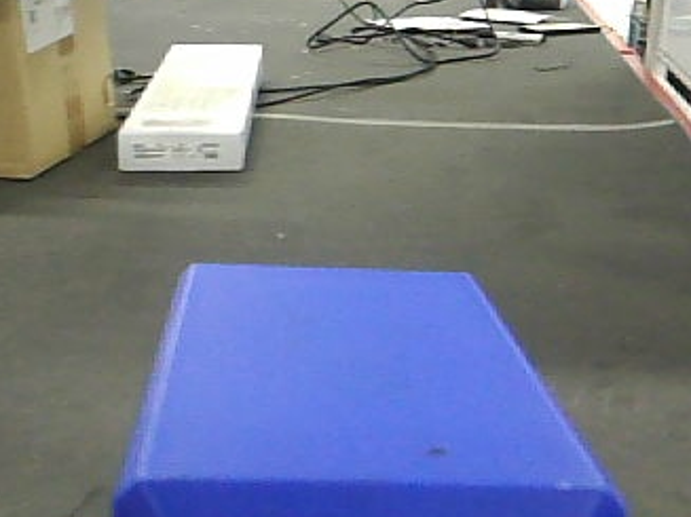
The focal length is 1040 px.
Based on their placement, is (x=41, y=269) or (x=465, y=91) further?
(x=465, y=91)

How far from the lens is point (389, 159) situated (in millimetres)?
1255

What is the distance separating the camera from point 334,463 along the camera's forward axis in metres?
0.09

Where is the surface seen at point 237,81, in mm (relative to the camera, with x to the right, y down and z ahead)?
(-145, -240, 1432)

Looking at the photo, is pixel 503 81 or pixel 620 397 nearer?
pixel 620 397

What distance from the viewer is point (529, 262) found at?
0.93 metres

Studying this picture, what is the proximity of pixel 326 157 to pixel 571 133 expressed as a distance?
341mm

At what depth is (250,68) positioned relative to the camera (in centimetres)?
150.5

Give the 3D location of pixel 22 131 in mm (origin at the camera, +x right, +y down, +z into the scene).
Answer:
(-346, -136, 1136)

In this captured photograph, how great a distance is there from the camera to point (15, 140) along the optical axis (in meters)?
1.14

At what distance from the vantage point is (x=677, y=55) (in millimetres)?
1710

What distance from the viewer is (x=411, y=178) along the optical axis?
1179mm

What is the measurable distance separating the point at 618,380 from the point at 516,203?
402mm

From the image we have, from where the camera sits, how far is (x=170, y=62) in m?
1.55

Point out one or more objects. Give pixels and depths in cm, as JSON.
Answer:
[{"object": "flat white box", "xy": [193, 106], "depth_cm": 129.3}]

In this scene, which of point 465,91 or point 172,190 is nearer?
point 172,190

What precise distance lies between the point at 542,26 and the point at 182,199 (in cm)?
131.9

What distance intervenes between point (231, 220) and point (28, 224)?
0.640 ft
